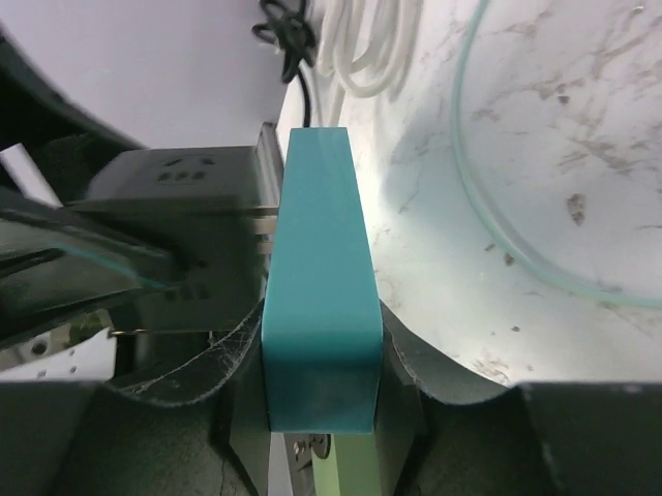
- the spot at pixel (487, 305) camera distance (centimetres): 17
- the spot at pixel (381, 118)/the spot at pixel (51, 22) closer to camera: spot at pixel (381, 118)
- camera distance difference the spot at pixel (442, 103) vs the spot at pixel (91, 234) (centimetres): 7
